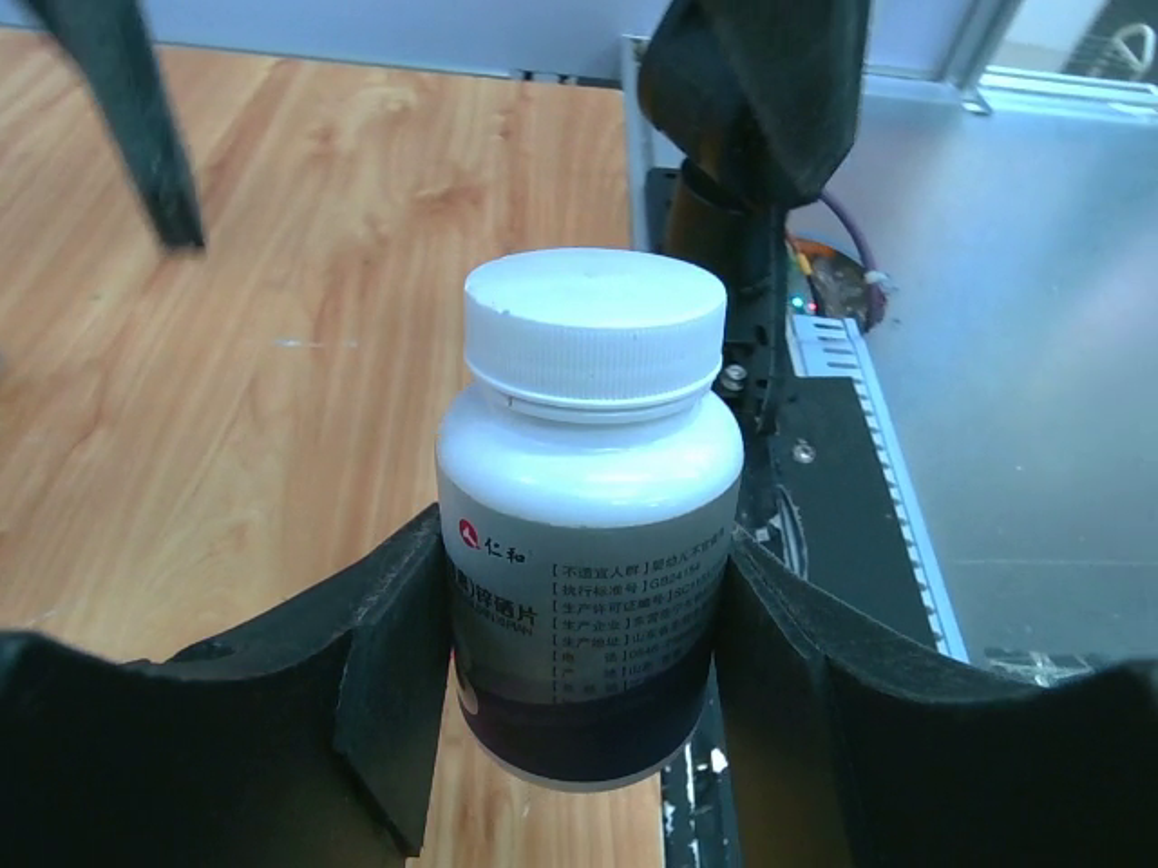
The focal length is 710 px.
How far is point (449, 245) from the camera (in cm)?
41.1
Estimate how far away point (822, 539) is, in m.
0.311
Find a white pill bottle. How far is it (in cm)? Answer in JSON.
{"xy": [592, 447], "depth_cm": 9.6}
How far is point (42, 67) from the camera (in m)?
0.481
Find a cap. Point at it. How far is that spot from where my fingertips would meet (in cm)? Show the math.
Where the fingertips would meet: pixel (586, 528), depth: about 14.9 cm
Cap: pixel (572, 326), depth: about 8.8 cm
Ahead = object depth - fingertip depth = 8.8 - 14.9 = -6.1 cm
Right of the fingertips: about -0.1 cm
Down from the fingertips: about -3.3 cm
Straight-line distance = sqrt(ahead^2 + right^2 + down^2) = sqrt((-6.1)^2 + (-0.1)^2 + (-3.3)^2) = 6.9 cm
